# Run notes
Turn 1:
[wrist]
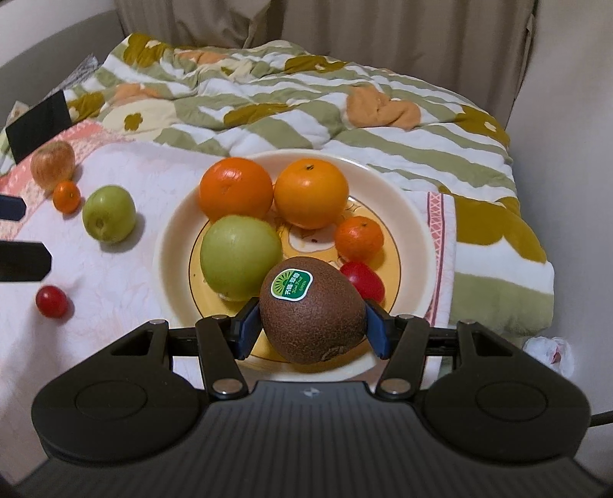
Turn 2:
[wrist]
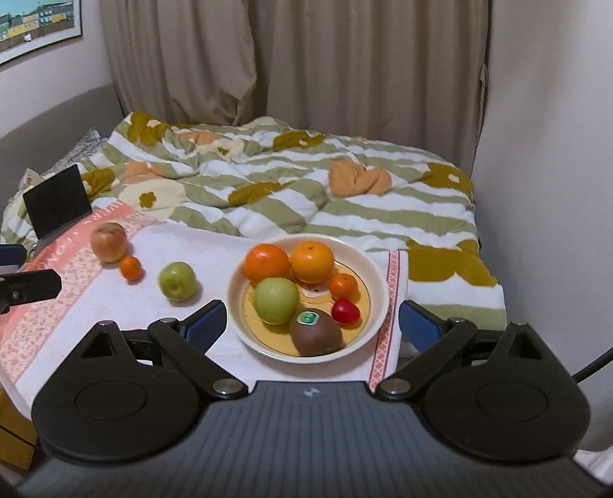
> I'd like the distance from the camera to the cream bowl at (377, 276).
Relative to the camera, the cream bowl at (377, 276) sits at a depth of 35.7 centimetres.
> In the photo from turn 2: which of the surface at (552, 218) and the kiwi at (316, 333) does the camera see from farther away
Measured from the camera, the farther of the surface at (552, 218) and the kiwi at (316, 333) is the surface at (552, 218).
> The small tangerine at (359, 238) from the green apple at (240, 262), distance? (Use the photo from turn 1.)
The actual distance between the small tangerine at (359, 238) and the green apple at (240, 262) is close to 8.4 centimetres.
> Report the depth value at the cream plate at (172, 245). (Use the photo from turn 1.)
The depth of the cream plate at (172, 245) is 19.6 centimetres.
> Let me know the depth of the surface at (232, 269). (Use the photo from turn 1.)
Along the camera's viewing axis, the surface at (232, 269) is 16.7 centimetres out.
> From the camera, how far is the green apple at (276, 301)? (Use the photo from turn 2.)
Judging by eye, the green apple at (276, 301) is 30.8 centimetres from the camera.
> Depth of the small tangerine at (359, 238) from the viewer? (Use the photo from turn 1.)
From where the picture was taken, the small tangerine at (359, 238) is about 19.9 centimetres away.
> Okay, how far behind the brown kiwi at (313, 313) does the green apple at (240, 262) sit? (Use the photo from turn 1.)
The camera's distance to the green apple at (240, 262) is greater than its distance to the brown kiwi at (313, 313) by 5.2 centimetres.
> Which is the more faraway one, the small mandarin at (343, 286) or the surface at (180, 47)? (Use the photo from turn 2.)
Measured from the camera, the farther of the small mandarin at (343, 286) and the surface at (180, 47) is the surface at (180, 47).
